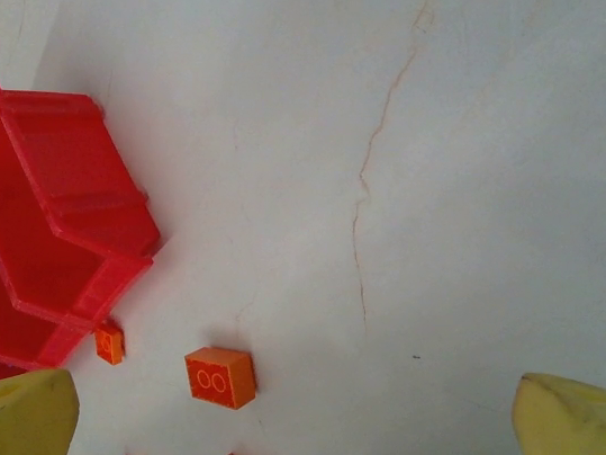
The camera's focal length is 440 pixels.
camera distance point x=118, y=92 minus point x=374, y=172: 127 millimetres.
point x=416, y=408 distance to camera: 230 millimetres.
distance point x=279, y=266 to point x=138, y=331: 191 millimetres.
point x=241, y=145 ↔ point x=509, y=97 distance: 155 millimetres.
